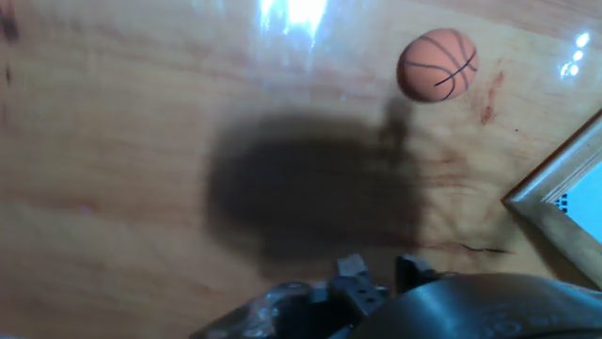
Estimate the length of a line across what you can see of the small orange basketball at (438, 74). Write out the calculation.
Actual span: about 5.7 cm
Edge pixels: (438, 29), (438, 100)
Span in the image = 100 - 29 = 71 px
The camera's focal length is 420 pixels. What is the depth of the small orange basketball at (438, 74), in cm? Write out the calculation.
Depth = focal length * actual span / span in the image = 420 * 5.7 / 71 = 33.7 cm
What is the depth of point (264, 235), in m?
0.437
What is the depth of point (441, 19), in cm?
38.7
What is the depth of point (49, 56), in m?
0.381
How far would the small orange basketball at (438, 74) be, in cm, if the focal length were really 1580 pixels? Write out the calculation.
Depth = focal length * actual span / span in the image = 1580 * 5.7 / 71 = 126.8 cm
